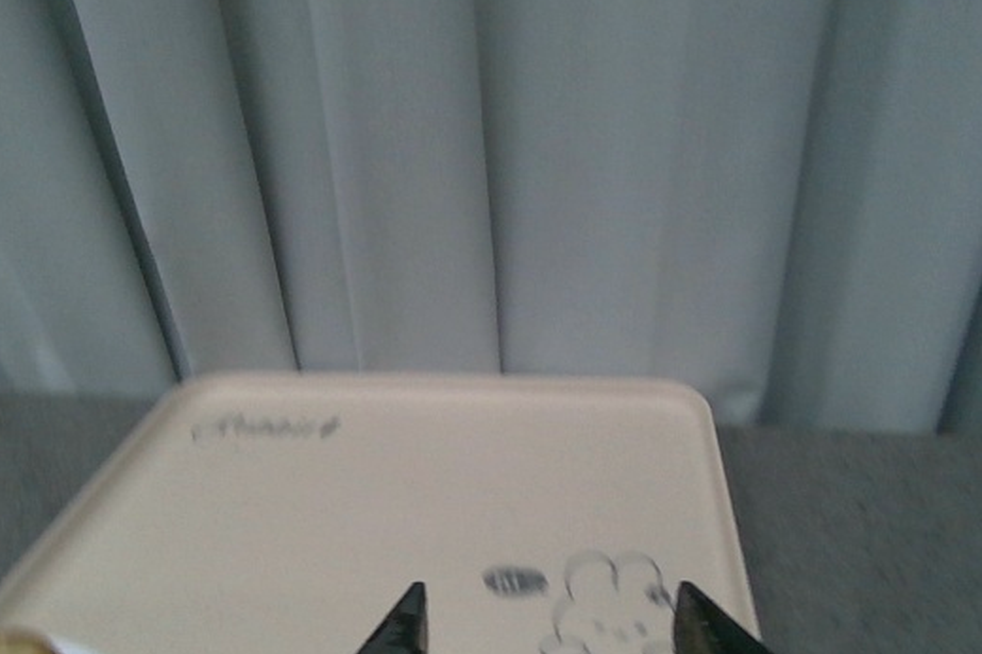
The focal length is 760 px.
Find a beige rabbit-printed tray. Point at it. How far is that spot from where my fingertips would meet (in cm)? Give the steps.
Where the fingertips would meet: at (534, 601), depth ≈ 10.0 cm
Beige rabbit-printed tray: at (270, 509), depth ≈ 44.6 cm
Ahead = object depth - fingertip depth = 44.6 - 10.0 = 34.6 cm
Right of the fingertips ≈ -12.9 cm
Down from the fingertips ≈ 2.3 cm
Total distance = √(ahead² + right² + down²) = √(34.6² + (-12.9)² + 2.3²) = 37.0 cm
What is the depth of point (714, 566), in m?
0.386
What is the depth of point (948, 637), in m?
0.343
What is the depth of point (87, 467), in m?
0.495
